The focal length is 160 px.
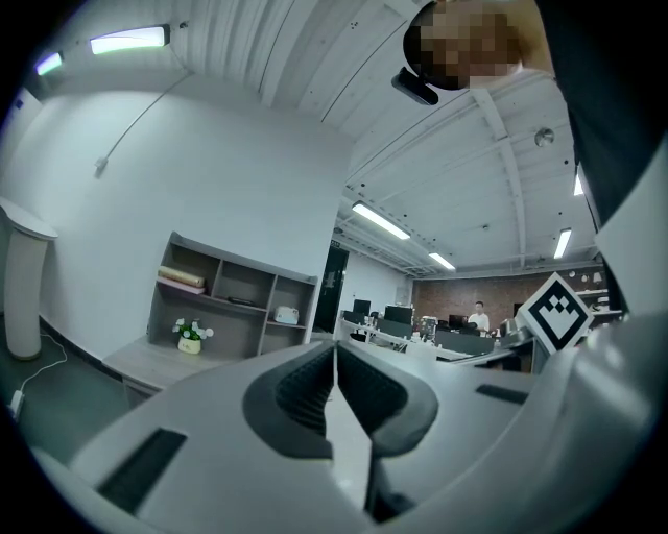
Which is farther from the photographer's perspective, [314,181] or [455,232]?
[455,232]

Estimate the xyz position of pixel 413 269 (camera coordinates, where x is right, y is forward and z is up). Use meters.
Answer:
(2.546, 4.748, -0.074)

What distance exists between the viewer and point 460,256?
3.349m

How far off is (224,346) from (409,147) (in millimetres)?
2310

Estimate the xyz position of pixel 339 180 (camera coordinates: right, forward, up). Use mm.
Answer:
(43, 1263, 752)

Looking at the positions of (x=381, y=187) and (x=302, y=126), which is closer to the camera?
(x=302, y=126)

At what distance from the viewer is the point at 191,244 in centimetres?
66.7

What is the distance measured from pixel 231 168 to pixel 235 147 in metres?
0.183

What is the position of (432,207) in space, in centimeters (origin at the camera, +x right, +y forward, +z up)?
(151.8, 212.3, 93.9)

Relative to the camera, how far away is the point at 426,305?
4.650 m

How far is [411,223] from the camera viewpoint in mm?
2713

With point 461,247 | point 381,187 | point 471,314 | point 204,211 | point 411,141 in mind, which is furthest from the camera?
point 471,314

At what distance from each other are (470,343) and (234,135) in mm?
3100

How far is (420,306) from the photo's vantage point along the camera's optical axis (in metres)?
4.809

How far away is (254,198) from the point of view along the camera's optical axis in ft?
2.903

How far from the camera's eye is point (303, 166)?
1082mm

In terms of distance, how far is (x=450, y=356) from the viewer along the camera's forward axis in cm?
154.8

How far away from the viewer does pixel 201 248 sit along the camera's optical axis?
694 millimetres

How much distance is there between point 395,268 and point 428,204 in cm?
297.9

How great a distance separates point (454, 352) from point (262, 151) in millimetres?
2867

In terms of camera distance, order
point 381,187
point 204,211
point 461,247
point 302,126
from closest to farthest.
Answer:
1. point 204,211
2. point 302,126
3. point 381,187
4. point 461,247

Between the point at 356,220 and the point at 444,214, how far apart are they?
157.4 cm

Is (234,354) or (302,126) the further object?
(302,126)
